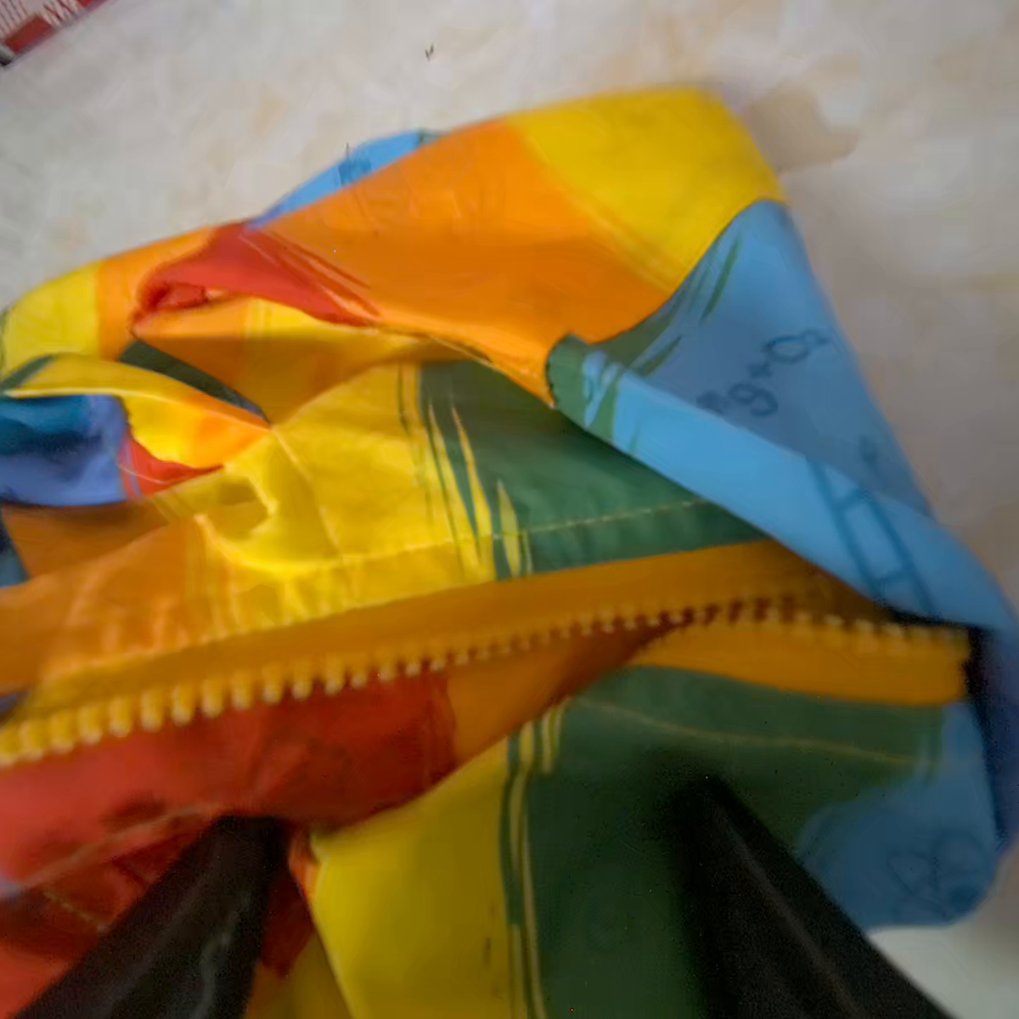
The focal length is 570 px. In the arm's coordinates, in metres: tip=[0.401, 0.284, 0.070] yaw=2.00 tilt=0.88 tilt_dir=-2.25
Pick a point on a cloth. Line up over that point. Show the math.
Cloth: pixel (402, 521)
Going straight down, the gripper lands at: (595, 773)
Offset right in the image ≈ -0.002 m
Offset up in the image ≈ 0.043 m
Image right, in the arm's axes = (cos(yaw), sin(yaw)) = (cos(2.00), sin(2.00)) = (-0.416, 0.909)
Image up, in the arm's axes = (-sin(yaw), cos(yaw)) = (-0.909, -0.416)
Move = offset right * image right + offset up * image up = -0.002 * (-0.416, 0.909) + 0.043 * (-0.909, -0.416) = (-0.038, -0.020) m
Goal = tip + move = (0.401, 0.284) + (-0.038, -0.020) = (0.363, 0.264) m
Distance to move = sqrt((-0.038)^2 + (-0.020)^2) = 0.043 m
Lined up to begin with (within 0.02 m)? 0.043 >= 0.02, so no
